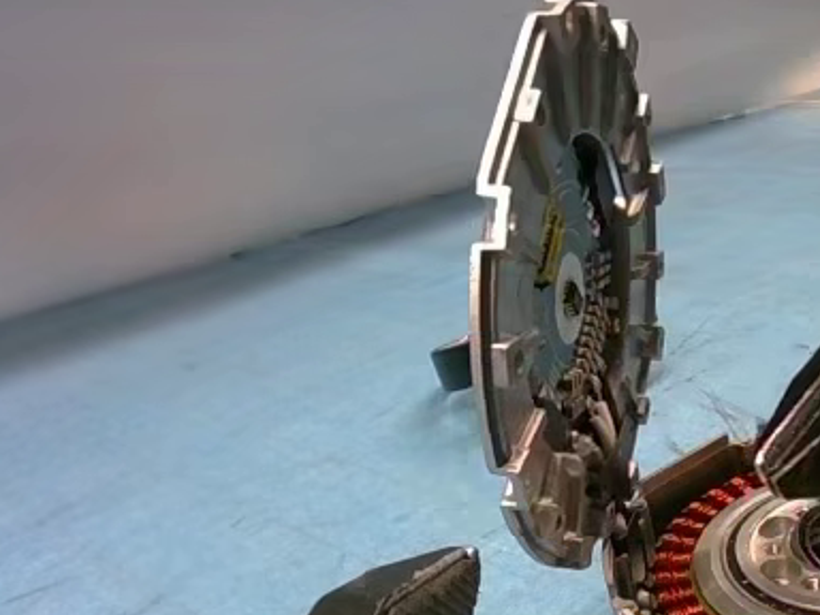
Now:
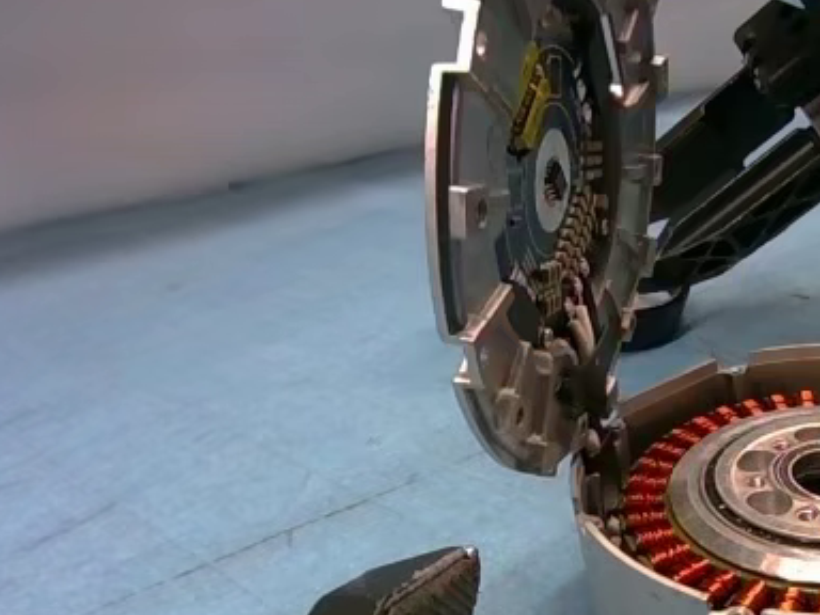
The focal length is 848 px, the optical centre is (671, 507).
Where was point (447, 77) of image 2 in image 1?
[485, 254]
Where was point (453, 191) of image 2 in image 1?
[495, 348]
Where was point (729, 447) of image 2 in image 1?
[746, 520]
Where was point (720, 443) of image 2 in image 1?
[738, 516]
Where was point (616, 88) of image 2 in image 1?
[619, 201]
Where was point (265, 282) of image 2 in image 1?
[279, 358]
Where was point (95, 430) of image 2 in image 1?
[134, 520]
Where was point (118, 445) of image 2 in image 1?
[158, 534]
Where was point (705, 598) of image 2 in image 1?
out of view
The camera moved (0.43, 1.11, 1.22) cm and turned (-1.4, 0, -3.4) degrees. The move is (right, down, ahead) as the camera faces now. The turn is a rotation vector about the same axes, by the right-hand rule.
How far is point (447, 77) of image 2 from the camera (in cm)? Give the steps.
In image 1: (485, 254)
Lens distortion: small
With the camera's turn undone = (485, 254) rotated by (1.4, 0, 3.4) degrees = (500, 221)
Disparity in y = 221 - 77 = 144 px
Pixels from centre = 221 - 507 = -286 px
Depth = (focal length * move down - pixels from centre * move ahead) / disparity = (848 * 1.11 - (-286) * 1.22) / 144 = (941.28 - (-348.92)) / 144 = 1290.2 / 144 = 9.0 cm
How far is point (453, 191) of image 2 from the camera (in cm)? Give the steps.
In image 1: (495, 348)
Lens distortion: small
With the camera's turn undone = (495, 348) rotated by (1.4, 0, 3.4) degrees = (505, 316)
Disparity in y = 316 - 191 = 125 px
Pixels from centre = 316 - 507 = -191 px
Depth = (focal length * move down - pixels from centre * move ahead) / disparity = (848 * 1.11 - (-191) * 1.22) / 125 = (941.28 - (-233.02)) / 125 = 1174.3 / 125 = 9.4 cm
